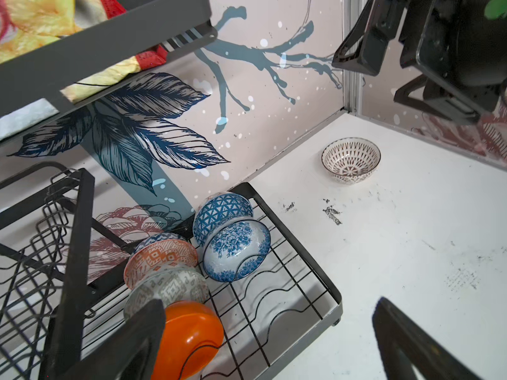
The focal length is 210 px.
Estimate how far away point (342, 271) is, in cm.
35.9
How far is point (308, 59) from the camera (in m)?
0.55
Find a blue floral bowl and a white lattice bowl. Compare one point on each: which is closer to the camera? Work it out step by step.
Blue floral bowl: at (237, 250), depth ≈ 40.5 cm
White lattice bowl: at (351, 156), depth ≈ 49.4 cm
Compare the depths: 40.5 < 49.4
Answer: blue floral bowl
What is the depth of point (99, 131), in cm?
38.9
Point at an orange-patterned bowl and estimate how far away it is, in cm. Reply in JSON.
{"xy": [169, 250], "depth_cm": 35.3}
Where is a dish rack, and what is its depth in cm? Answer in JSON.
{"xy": [57, 331], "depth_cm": 13.8}
